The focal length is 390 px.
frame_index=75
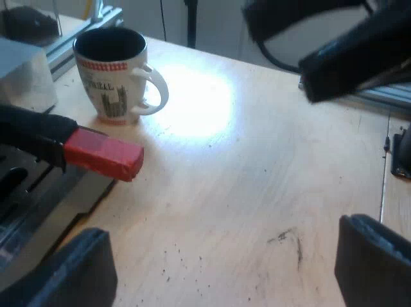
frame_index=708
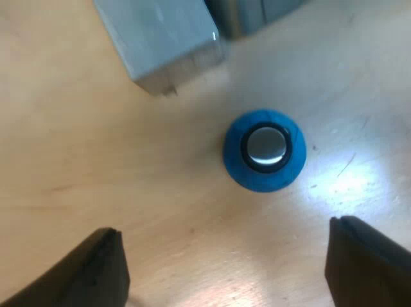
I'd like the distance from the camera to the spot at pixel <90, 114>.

~255 mm.

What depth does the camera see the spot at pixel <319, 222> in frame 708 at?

~242 mm.

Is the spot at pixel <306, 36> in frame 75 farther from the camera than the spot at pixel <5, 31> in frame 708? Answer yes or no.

Yes.

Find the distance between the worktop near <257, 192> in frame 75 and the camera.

~430 mm.

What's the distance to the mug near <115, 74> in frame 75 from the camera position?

~426 mm.

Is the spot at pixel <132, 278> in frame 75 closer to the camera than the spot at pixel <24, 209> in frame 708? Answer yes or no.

No.

